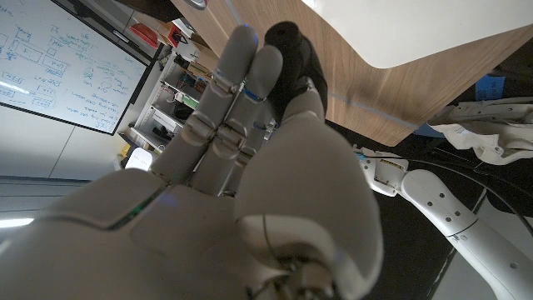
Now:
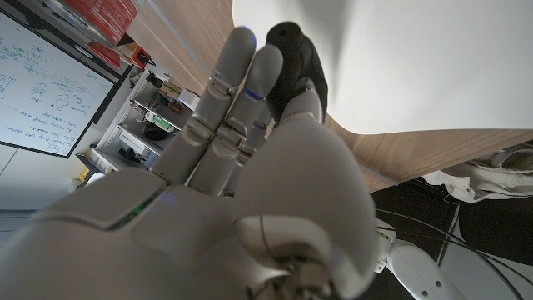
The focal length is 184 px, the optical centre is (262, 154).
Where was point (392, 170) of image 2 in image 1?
[413, 111]
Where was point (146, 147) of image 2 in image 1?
[177, 125]
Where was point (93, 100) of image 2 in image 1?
[130, 82]
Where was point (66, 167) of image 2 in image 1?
[111, 144]
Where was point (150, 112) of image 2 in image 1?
[179, 92]
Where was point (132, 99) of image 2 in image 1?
[162, 80]
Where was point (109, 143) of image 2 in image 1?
[145, 122]
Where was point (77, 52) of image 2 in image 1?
[115, 37]
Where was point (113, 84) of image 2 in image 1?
[146, 67]
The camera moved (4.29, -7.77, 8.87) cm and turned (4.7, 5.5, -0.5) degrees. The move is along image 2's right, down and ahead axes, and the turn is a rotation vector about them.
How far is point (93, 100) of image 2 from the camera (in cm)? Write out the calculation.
In image 1: (130, 82)
Lens distortion: small, but non-square pixels can throw off triangulation
Estimated depth ≈ 165.0 cm
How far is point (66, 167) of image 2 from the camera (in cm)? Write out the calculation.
In image 1: (111, 144)
Lens distortion: small
With the camera's turn undone = (111, 144) rotated by (-4.7, -5.5, 0.5) degrees = (79, 157)
Disparity in x = 79 − 66 = 13 px
Pixels from centre = 79 − 262 = -183 px
Depth = (focal length × move right − pixels from centre × move ahead) / disparity = (184 × 4.29 − (-183) × 8.87) / 13 = (789.36 − (-1623.21)) / 13 = 2412.57 / 13 = 185.6 cm
